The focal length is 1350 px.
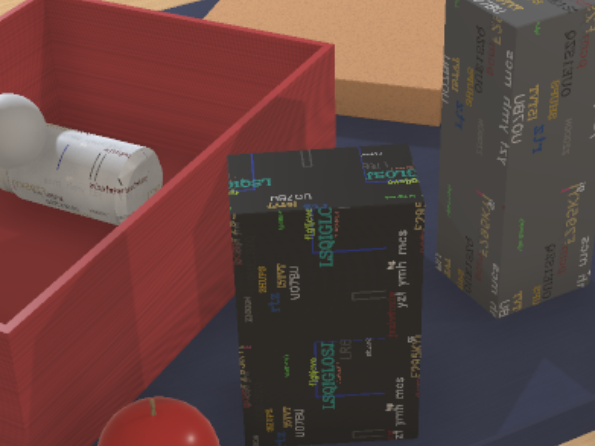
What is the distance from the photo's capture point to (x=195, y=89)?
1.051 m

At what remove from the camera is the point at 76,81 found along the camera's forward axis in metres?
1.107

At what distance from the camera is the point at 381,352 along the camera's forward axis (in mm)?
762

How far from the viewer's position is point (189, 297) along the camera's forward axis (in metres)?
0.869

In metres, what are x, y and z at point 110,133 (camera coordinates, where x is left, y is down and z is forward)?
(0.155, -0.075, 1.119)

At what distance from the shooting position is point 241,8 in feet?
4.101

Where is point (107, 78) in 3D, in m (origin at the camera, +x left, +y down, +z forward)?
(0.153, -0.117, 1.090)

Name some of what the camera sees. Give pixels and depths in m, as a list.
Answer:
- jar (85, 175): 0.970 m

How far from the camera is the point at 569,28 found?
80.5 cm

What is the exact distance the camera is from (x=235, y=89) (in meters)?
1.033

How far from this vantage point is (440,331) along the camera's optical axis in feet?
2.910

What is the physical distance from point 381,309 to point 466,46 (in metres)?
0.187
